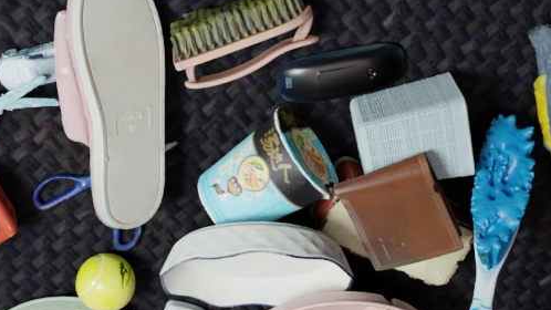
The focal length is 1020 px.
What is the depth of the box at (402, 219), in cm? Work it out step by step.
Opposite edges: (320, 229), (471, 230)
Actual size across the line of sight ≈ 16.6 cm
Size in pixels = √((471 − 320)² + (230 − 229)²) = 151 px
Distance from the camera = focal length × actual size / size in pixels = 1020 × 16.6 / 151 = 112.1 cm
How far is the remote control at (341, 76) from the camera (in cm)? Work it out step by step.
Opposite edges: (276, 85), (407, 62)
Actual size across the line of sight ≈ 13.8 cm
Size in pixels = √((407 − 276)² + (85 − 62)²) = 133 px
Distance from the camera = focal length × actual size / size in pixels = 1020 × 13.8 / 133 = 105.8 cm
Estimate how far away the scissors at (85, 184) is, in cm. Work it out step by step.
Opposite edges: (172, 141), (128, 250)
Actual size across the line of sight ≈ 12.8 cm
Size in pixels = √((172 − 128)² + (250 − 141)²) = 118 px
Distance from the camera = focal length × actual size / size in pixels = 1020 × 12.8 / 118 = 110.6 cm
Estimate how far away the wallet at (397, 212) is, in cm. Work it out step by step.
Opposite edges: (357, 232), (445, 199)
Actual size across the line of sight ≈ 9.7 cm
Size in pixels = √((445 − 357)² + (232 − 199)²) = 94 px
Distance from the camera = focal length × actual size / size in pixels = 1020 × 9.7 / 94 = 105.3 cm
